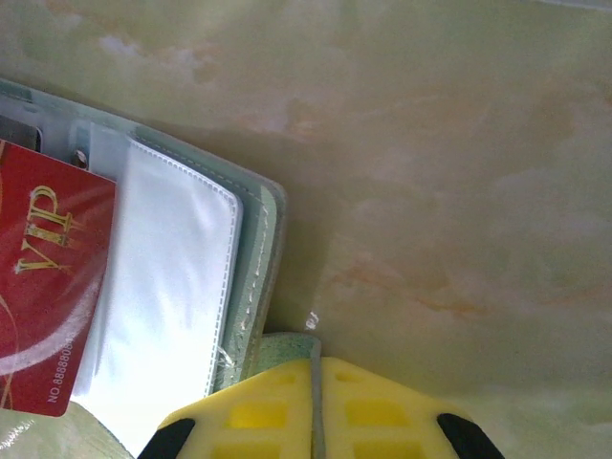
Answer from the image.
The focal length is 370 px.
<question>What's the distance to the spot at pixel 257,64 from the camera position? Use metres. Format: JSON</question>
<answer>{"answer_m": 0.087}</answer>
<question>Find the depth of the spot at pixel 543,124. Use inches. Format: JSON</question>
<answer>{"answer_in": 2.6}</answer>
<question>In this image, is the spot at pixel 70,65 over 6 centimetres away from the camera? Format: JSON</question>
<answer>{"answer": true}</answer>
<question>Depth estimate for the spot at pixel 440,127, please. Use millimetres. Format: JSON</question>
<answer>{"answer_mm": 74}</answer>
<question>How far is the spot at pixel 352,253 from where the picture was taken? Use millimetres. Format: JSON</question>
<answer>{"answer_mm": 86}</answer>
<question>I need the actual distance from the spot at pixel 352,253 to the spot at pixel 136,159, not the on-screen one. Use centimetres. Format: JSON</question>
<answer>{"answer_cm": 6.5}</answer>
